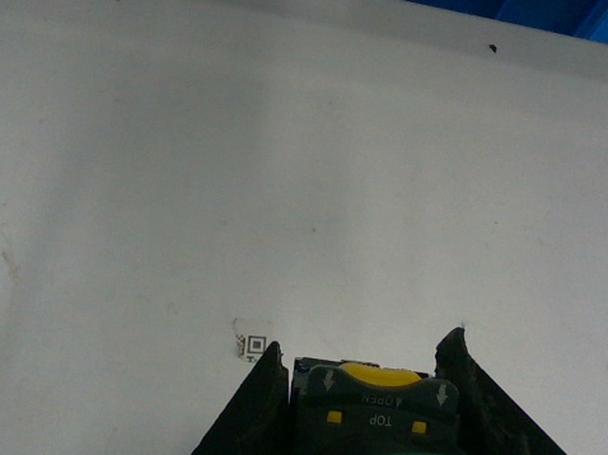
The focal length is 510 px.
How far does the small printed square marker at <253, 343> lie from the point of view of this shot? 21.9 cm
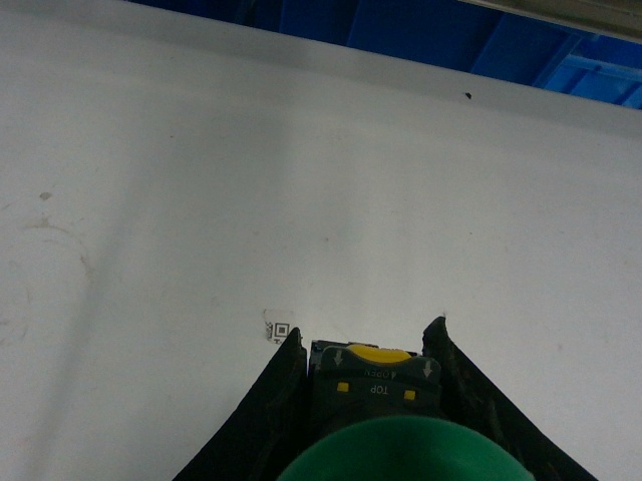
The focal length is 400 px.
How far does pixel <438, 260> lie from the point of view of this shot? 25.2 cm
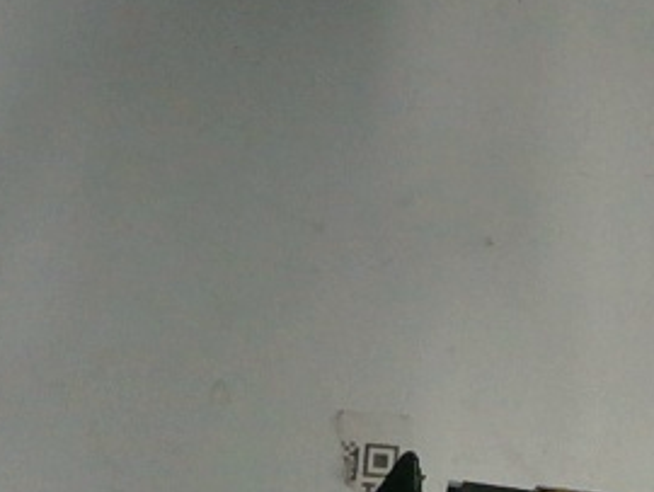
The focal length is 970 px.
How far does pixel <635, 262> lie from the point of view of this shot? 24.1 cm
